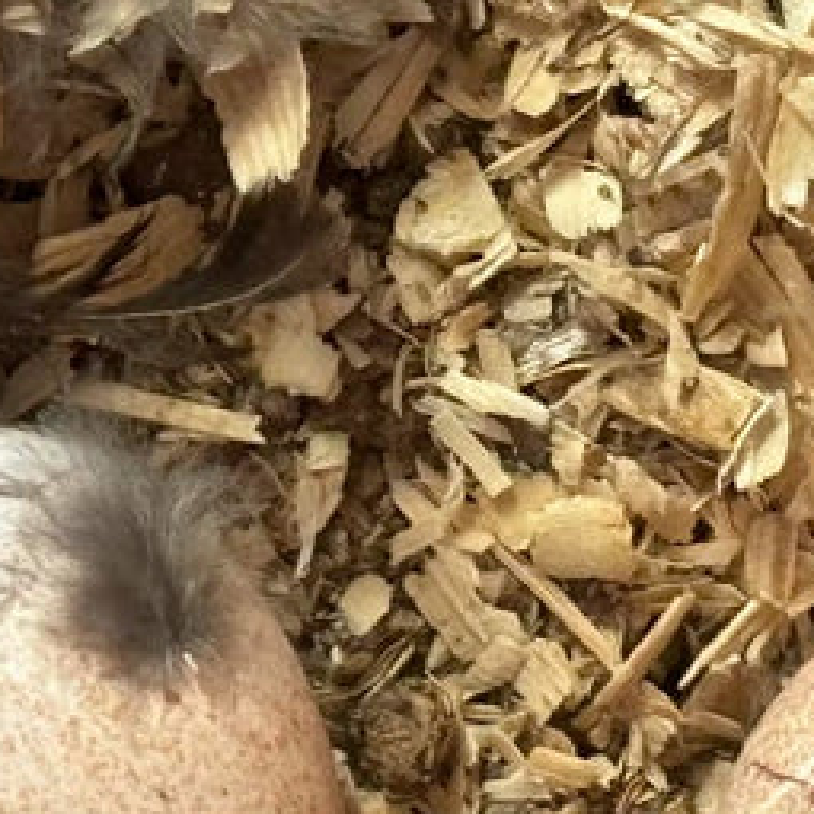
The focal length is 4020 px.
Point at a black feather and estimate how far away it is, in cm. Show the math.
Position in the image: (135, 553)
Opposite edges: (78, 426), (189, 675)
Apparent span = √((189 − 78)² + (675 − 426)²) = 273 px
True span ≈ 2.1 cm
Depth = focal length × true span / apparent span = 4020 × 2.1 / 273 = 30.9 cm
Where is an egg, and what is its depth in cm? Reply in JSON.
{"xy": [49, 783], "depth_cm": 30.3}
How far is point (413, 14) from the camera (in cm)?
32.9
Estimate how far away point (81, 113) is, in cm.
33.3
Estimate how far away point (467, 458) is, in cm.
33.2
